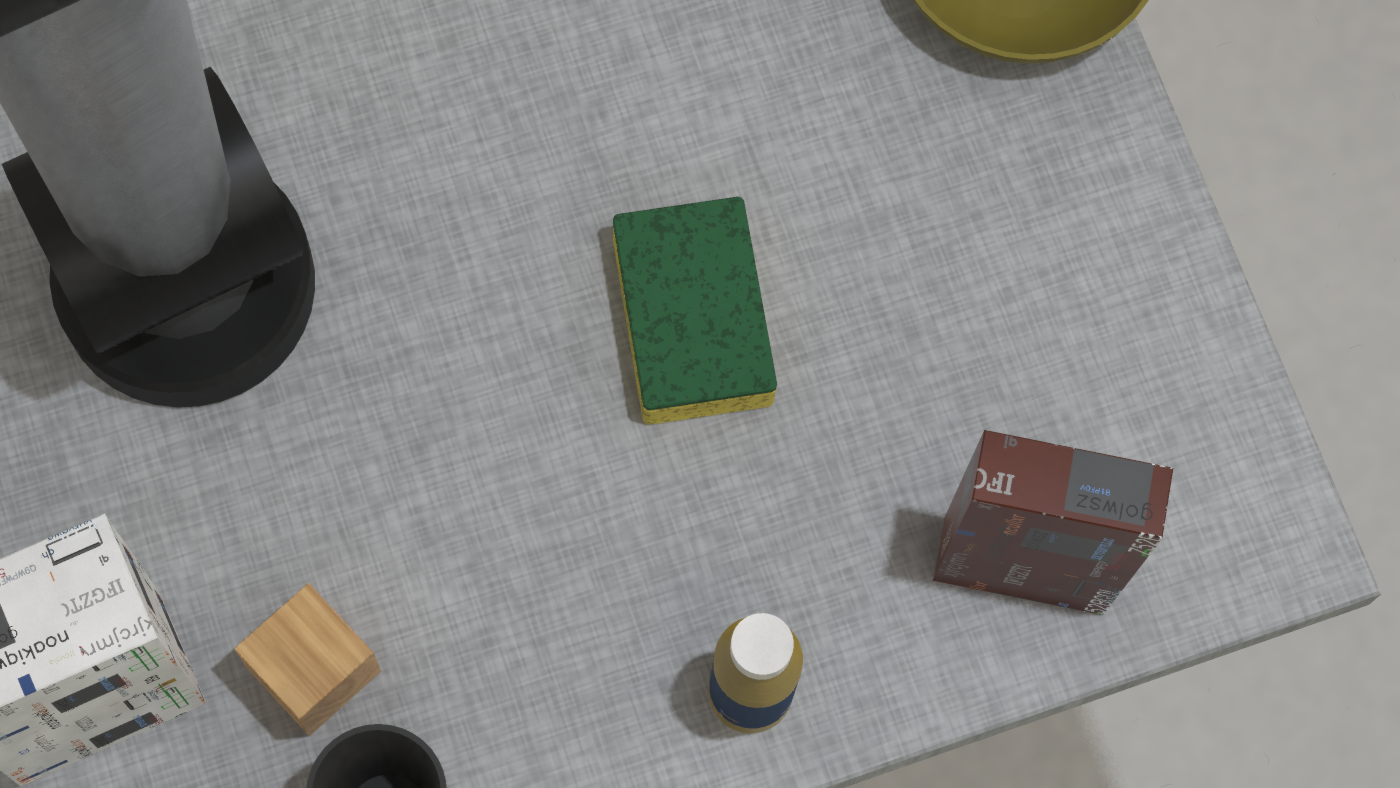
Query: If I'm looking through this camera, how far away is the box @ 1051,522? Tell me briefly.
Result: 134cm, roughly.
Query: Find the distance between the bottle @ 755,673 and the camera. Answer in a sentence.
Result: Its depth is about 135cm.
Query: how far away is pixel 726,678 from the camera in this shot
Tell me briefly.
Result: Somewhere near 138cm.
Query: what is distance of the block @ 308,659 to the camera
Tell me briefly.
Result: Depth: 142cm.
